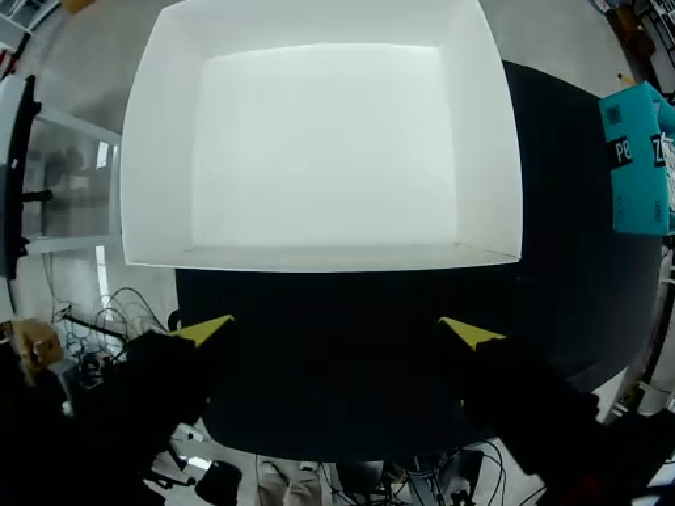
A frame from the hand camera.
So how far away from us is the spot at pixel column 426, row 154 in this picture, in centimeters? 33.7 cm.
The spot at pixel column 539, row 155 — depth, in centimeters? 33.8 cm.
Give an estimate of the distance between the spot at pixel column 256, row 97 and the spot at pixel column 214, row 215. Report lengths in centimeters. 17.4 cm.
